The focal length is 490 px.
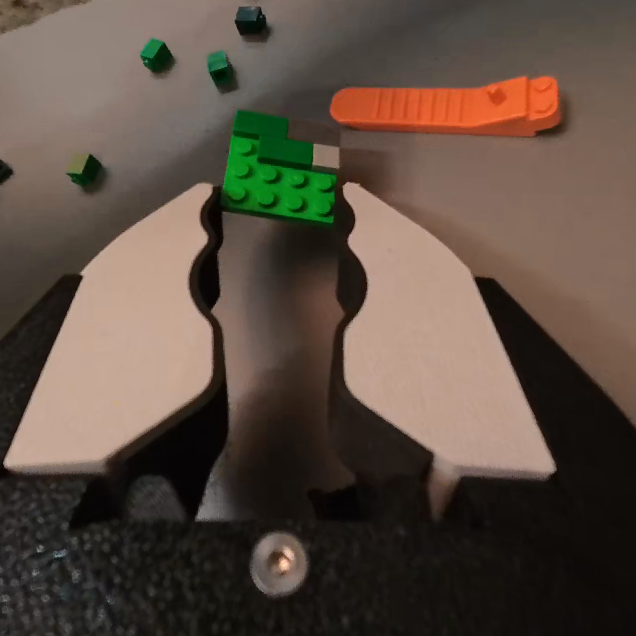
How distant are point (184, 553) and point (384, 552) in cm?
2.1

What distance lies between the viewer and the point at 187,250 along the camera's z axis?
97 mm

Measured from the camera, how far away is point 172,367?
0.251ft

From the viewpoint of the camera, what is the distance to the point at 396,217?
111 millimetres

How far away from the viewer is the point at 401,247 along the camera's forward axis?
10.3 cm

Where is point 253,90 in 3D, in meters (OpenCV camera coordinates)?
(-0.026, -0.092, 0.180)

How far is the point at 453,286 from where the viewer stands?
0.313 ft

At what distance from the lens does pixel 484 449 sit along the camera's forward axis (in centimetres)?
7.1

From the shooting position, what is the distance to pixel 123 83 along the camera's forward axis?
191 mm

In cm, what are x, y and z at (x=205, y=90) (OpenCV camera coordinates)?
(-4.6, -9.5, 18.3)

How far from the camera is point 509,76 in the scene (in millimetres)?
164

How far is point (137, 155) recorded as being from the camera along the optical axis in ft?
0.592

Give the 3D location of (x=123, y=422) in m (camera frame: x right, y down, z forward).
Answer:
(-0.027, 0.013, 0.069)
